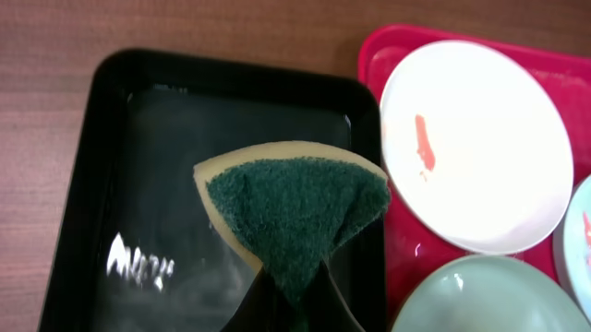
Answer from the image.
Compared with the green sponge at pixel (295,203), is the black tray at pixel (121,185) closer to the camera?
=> no
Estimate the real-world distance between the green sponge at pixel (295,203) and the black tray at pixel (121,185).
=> My estimate is 17.6 cm.
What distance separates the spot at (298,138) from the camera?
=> 23.9 cm, roughly.
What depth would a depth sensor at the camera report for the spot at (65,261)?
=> Approximately 16.2 cm.
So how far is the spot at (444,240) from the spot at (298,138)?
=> Close to 14.0 cm.
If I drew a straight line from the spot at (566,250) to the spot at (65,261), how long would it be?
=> Straight line: 36.9 cm.
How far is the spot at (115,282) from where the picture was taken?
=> Roughly 19.0 cm from the viewpoint.
